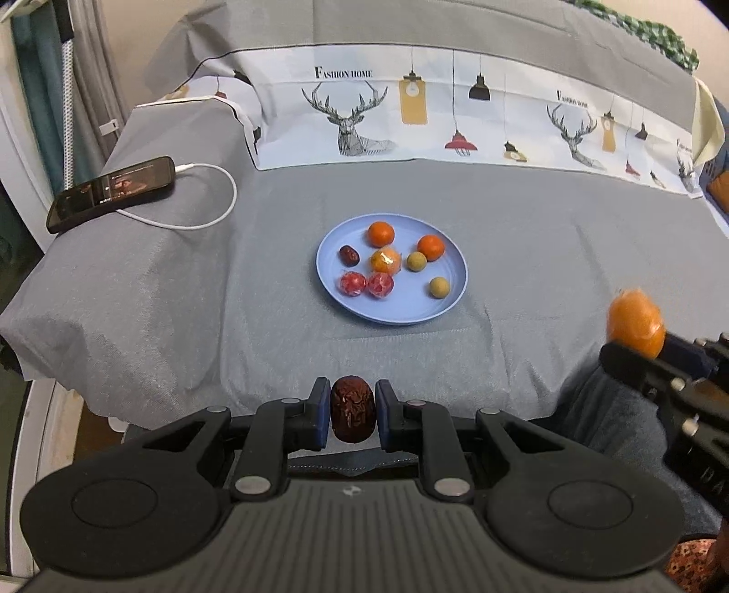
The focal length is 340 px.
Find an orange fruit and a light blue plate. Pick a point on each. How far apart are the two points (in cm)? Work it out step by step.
Orange fruit: at (636, 324), depth ≈ 12.6 cm
Light blue plate: at (408, 305), depth ≈ 42.0 cm
Difference across the image ≈ 7.4 cm
Depth difference = 42.0 - 12.6 = 29.4 cm
Distance = √(difference across the image² + depth difference²) = √(7.4² + 29.4²) = 30.3 cm
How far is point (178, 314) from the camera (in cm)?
28.4
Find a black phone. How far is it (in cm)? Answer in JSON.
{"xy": [137, 184], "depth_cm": 30.0}
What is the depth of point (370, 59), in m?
0.61
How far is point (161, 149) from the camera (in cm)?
35.5
